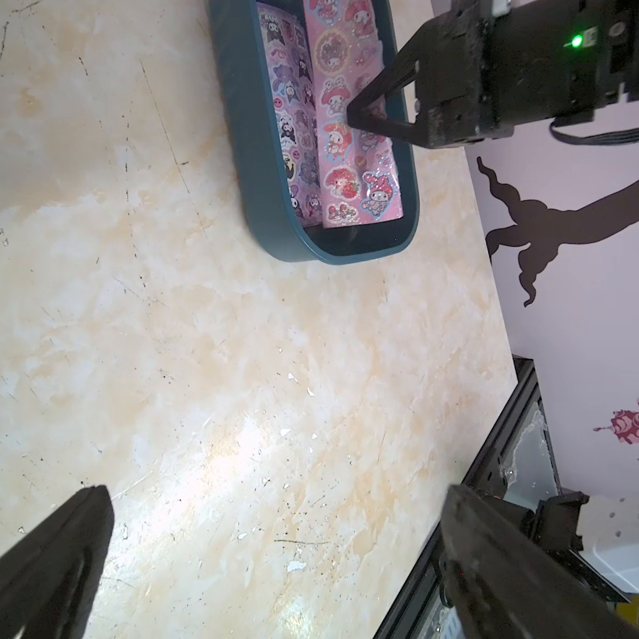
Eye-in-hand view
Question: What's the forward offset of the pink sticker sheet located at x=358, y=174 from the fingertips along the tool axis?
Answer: 244 millimetres

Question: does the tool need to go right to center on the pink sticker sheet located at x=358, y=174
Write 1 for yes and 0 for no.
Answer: 1

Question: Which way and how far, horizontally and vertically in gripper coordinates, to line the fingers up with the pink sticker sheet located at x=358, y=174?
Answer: 74 millimetres to the right, 46 millimetres up

